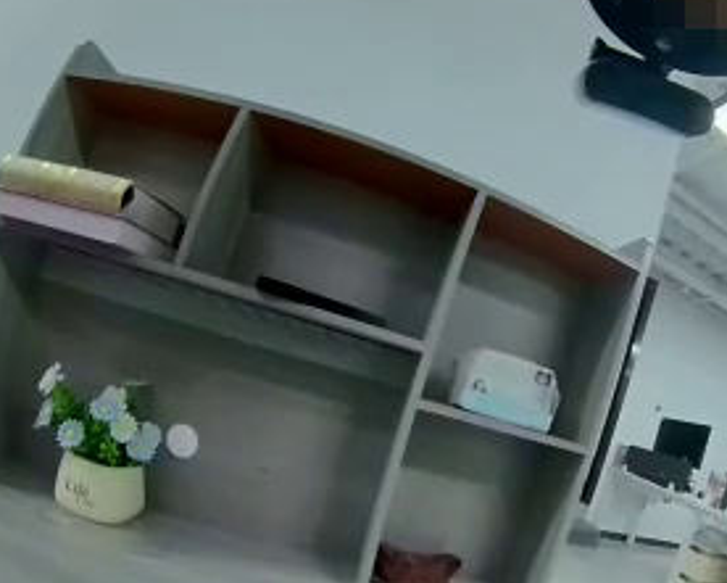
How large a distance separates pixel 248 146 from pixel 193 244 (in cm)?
13.9

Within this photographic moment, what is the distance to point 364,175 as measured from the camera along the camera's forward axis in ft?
1.858

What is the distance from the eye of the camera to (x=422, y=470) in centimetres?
53.6

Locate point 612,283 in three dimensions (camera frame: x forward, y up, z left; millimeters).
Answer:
(515, 31, -354)

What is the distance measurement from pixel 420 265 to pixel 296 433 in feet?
0.961

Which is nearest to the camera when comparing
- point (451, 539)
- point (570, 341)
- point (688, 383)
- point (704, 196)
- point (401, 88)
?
point (451, 539)

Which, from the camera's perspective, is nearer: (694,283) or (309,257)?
(309,257)

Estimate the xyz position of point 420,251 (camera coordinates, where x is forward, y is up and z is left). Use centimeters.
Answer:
(58.7, 5.7, -7.8)

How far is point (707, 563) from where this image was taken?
4.516 ft

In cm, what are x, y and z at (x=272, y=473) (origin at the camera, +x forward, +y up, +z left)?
(54.4, -24.4, 14.1)

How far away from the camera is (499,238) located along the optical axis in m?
0.570

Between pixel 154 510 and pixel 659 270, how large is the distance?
12.873ft

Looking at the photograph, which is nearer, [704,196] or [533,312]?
[533,312]

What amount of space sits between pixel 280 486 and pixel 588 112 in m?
0.780

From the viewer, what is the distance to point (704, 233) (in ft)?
7.321

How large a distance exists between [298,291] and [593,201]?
1.585 feet

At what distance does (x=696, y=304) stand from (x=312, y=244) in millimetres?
3939

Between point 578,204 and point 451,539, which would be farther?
point 578,204

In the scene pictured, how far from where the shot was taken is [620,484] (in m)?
2.682

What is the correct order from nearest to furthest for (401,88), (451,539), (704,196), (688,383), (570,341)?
(451,539)
(570,341)
(401,88)
(704,196)
(688,383)

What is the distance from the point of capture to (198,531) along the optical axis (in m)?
0.504

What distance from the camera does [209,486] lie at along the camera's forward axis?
0.546 meters

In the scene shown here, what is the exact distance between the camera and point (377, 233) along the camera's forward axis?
23.35 inches
